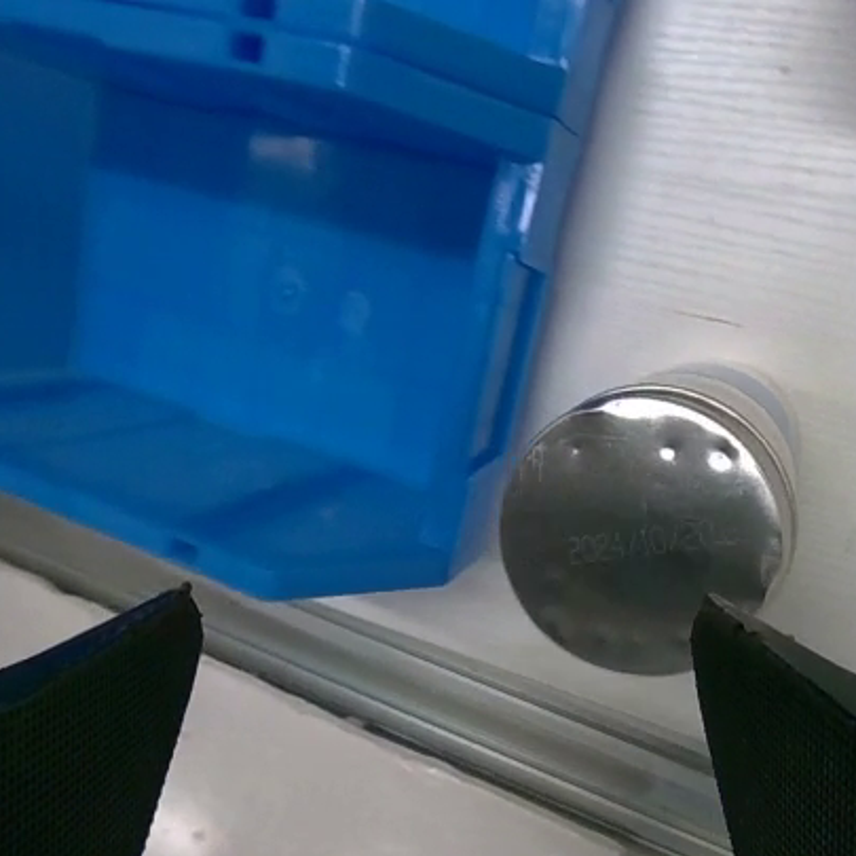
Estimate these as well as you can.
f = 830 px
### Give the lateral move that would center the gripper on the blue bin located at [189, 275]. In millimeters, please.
Left by 120mm.

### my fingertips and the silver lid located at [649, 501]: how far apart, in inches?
About 1.7in.

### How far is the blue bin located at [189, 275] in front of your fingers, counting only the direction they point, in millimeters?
About 225mm.

